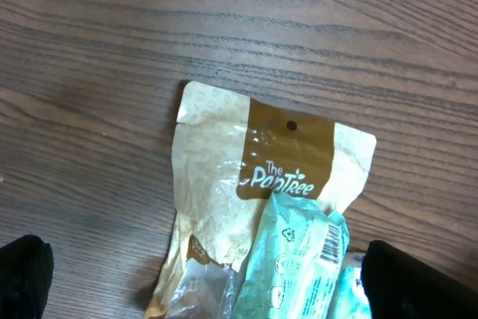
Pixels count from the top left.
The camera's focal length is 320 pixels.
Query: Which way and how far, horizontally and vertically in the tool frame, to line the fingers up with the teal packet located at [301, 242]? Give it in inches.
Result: To line the gripper up with the teal packet located at [301, 242] in its own frame, it should move 2.4 inches to the right and 2.9 inches down.
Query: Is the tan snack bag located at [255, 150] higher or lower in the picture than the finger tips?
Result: In the picture, the tan snack bag located at [255, 150] appears higher than the finger tips.
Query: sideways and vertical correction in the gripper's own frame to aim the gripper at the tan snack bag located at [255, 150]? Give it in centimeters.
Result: Go 3.2 centimeters to the right and 2.1 centimeters down.
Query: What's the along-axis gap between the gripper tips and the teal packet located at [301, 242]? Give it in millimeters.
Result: Around 82 millimeters to go.
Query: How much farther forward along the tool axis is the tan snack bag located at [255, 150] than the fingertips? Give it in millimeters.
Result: 107 millimeters or so.
